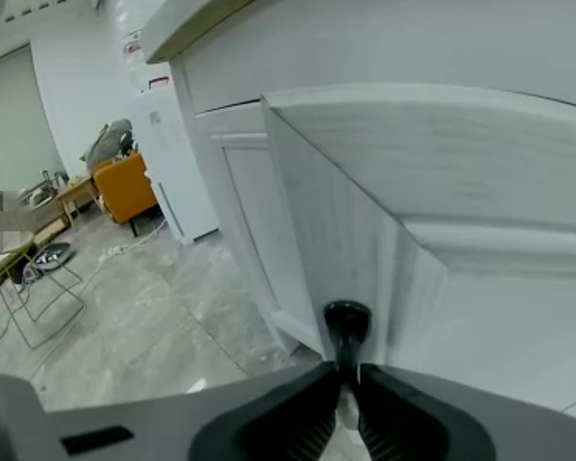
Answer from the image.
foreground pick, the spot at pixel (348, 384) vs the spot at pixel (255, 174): The spot at pixel (348, 384).
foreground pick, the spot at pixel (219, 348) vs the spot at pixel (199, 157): The spot at pixel (199, 157).
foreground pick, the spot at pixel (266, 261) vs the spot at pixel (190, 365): The spot at pixel (266, 261).
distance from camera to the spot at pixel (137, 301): 42.2 in.
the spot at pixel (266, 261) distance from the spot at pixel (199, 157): 8.0 in.
